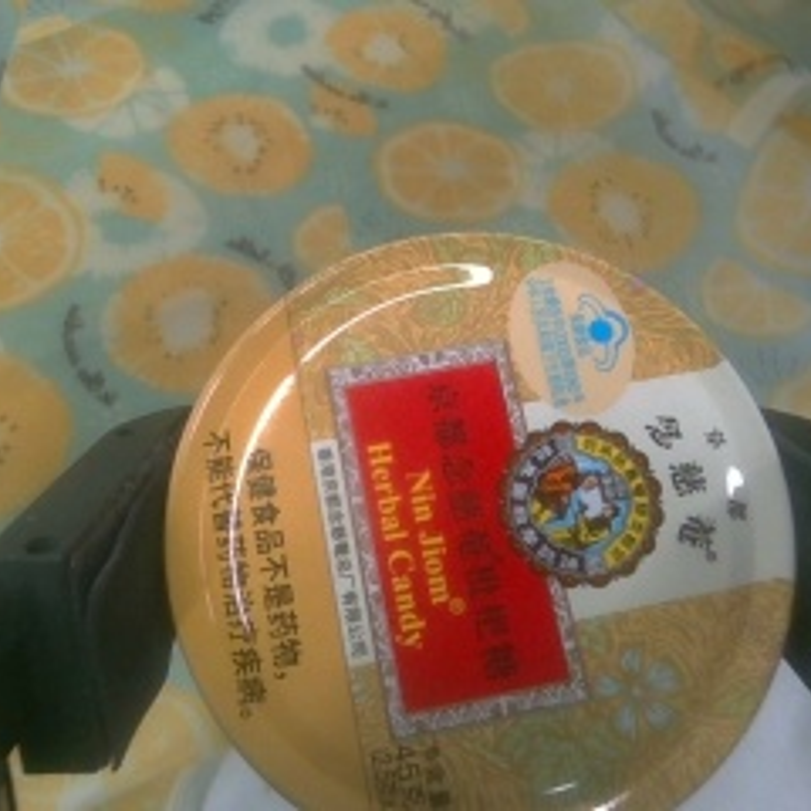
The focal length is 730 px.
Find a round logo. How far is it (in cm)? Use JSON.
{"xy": [582, 488], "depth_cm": 7.2}
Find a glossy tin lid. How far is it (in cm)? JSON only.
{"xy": [478, 518], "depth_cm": 7.1}
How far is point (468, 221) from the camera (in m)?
0.23
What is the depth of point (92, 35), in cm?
25.3
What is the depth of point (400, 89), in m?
0.26
